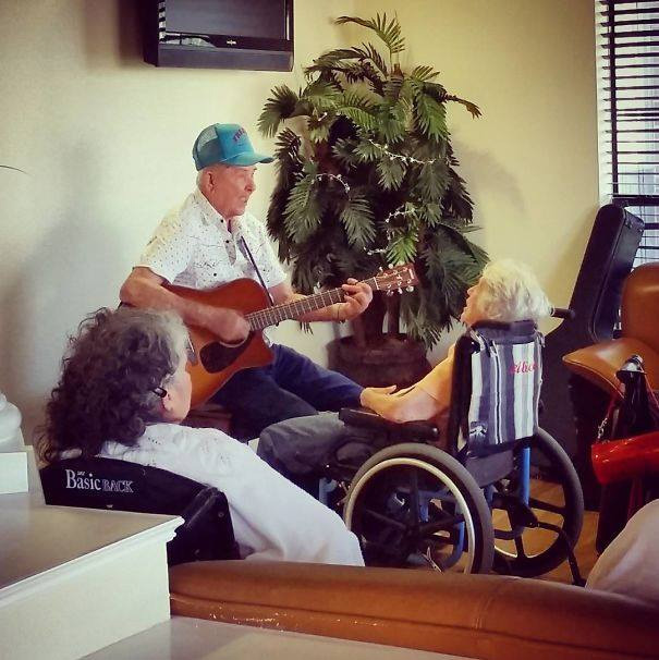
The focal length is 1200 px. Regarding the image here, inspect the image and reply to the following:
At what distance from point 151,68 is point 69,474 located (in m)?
2.36

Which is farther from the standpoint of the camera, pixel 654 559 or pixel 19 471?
pixel 19 471

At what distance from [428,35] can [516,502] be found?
2.48 meters

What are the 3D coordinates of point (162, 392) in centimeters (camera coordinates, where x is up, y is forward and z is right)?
(-11, 220, -30)

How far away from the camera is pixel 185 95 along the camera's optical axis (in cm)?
430

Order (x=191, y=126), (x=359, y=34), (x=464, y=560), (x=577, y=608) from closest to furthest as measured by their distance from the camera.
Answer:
(x=577, y=608) → (x=464, y=560) → (x=191, y=126) → (x=359, y=34)

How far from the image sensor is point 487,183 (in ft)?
16.5

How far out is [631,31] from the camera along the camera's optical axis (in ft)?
15.7

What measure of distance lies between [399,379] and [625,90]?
1.47 metres

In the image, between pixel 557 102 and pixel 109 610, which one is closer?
pixel 109 610

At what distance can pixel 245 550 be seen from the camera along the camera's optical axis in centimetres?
213

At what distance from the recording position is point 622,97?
189 inches

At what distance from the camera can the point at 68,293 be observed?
392 cm

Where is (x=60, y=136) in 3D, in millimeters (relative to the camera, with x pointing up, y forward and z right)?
(616, 3836, -857)

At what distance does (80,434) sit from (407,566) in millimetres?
1485

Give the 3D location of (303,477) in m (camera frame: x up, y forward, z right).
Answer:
(-0.41, 3.36, -0.07)

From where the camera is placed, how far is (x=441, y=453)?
3.02 m

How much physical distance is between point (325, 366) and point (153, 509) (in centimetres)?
307

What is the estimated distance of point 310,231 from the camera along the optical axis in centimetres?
457

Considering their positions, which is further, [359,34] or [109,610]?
[359,34]

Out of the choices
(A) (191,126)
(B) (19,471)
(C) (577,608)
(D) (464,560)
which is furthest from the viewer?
(A) (191,126)

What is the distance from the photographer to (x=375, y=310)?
4.84 m

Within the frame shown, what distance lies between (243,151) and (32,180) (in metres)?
0.67
